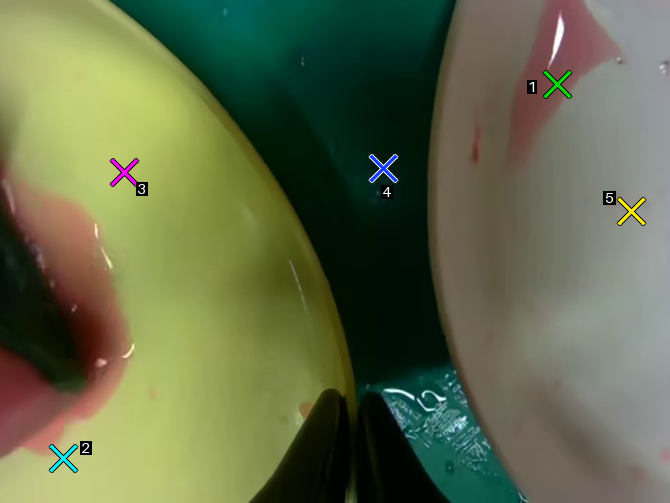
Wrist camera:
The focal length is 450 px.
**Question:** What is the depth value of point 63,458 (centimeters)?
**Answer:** 12 cm

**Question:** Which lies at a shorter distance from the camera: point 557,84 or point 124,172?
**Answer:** Point 557,84

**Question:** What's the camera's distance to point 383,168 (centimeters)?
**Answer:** 9 cm

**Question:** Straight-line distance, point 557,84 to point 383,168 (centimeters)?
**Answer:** 3 cm

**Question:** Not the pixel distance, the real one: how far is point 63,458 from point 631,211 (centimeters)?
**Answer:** 14 cm

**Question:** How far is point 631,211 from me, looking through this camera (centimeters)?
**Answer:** 8 cm

